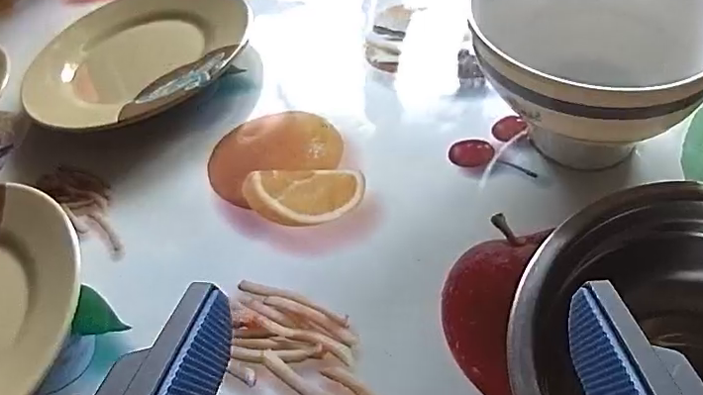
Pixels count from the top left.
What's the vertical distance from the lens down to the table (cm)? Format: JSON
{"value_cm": 19.5}
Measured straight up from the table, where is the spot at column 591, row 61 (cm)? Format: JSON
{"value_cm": 3.4}
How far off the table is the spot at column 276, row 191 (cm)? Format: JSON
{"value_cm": 0.0}
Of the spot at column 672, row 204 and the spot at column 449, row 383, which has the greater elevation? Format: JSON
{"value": "spot at column 672, row 204"}
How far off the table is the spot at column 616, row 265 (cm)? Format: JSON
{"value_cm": 2.4}
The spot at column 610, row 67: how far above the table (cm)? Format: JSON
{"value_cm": 3.3}
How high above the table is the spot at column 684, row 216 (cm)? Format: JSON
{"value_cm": 3.3}
